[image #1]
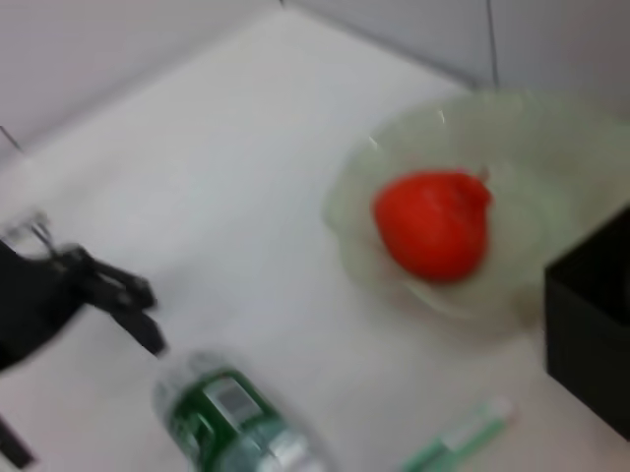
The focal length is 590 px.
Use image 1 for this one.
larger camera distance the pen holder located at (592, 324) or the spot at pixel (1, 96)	spot at pixel (1, 96)
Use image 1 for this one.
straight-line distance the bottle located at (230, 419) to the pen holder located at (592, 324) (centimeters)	19.9
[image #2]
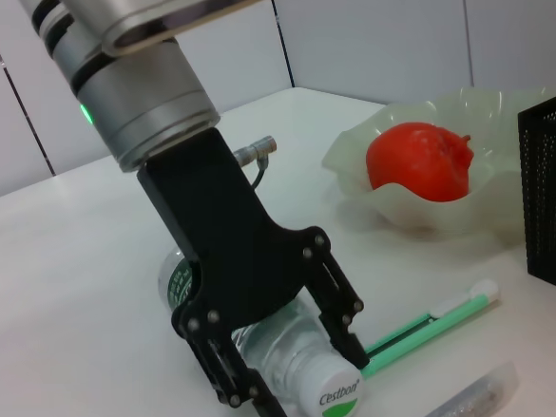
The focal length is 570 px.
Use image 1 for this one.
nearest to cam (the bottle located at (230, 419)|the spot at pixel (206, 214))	bottle located at (230, 419)
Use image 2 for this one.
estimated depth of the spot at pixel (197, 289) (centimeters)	26.6
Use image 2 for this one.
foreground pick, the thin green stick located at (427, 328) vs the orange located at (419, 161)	thin green stick
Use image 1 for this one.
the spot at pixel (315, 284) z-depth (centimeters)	46.5
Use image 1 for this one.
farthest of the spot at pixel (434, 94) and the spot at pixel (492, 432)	spot at pixel (434, 94)
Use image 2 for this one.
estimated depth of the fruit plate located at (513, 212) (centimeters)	40.0
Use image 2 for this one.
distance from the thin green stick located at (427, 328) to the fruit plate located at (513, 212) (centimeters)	12.1
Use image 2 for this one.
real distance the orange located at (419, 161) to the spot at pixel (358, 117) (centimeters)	31.9
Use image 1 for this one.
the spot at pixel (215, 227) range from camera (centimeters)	54.1
